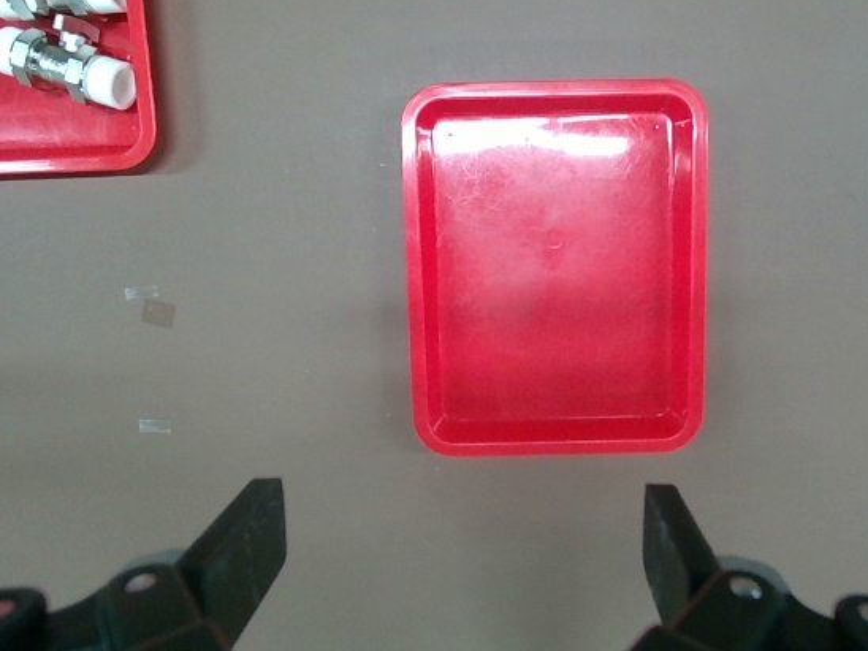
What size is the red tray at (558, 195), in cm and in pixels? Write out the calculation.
True size ≈ 32.8 cm
Edge pixels: (553, 83), (562, 452)
Size in the image = √((562 − 553)² + (452 − 83)²) = 369 px
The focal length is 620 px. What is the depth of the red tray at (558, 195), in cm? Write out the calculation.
Depth = focal length × true size ÷ size in the image = 620 × 32.8 ÷ 369 = 55.1 cm
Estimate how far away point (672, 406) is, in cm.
58.4
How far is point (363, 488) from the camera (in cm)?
59.8
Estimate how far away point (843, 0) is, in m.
0.537
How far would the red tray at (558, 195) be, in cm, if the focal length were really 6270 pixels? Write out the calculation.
Depth = focal length × true size ÷ size in the image = 6270 × 32.8 ÷ 369 = 557.3 cm
